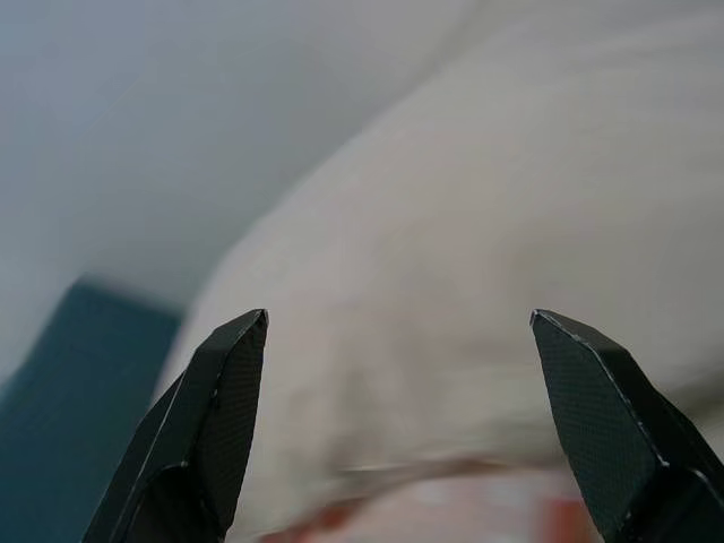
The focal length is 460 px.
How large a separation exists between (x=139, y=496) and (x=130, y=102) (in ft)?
3.031

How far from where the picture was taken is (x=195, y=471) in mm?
68

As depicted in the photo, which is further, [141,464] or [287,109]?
[287,109]

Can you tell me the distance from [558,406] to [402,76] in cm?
82.7

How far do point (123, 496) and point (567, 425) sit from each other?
83 mm

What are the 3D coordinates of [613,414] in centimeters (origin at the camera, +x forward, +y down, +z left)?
(7.8, 2.5, -4.3)

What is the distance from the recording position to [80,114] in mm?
841

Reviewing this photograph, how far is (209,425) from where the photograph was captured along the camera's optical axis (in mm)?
73

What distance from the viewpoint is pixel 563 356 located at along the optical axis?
0.099 m

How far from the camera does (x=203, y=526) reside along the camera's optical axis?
7.2cm

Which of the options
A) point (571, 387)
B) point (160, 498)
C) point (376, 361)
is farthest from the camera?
point (376, 361)

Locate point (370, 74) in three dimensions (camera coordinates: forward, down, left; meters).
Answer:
(0.832, -0.349, -0.015)

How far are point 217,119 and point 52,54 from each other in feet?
0.970

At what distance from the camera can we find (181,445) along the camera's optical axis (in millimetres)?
67

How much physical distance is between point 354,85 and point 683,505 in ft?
2.802

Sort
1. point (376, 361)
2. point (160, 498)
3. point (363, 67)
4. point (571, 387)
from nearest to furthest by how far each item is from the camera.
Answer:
1. point (160, 498)
2. point (571, 387)
3. point (376, 361)
4. point (363, 67)

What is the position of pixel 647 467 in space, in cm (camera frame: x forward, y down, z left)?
(6.8, 3.0, -4.3)

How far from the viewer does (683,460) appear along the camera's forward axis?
0.216ft

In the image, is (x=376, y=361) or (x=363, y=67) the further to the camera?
(x=363, y=67)

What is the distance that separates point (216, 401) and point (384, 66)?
848mm

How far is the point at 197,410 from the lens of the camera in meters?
0.073

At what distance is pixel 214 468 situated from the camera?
0.242ft

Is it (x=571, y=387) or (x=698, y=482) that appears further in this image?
(x=571, y=387)
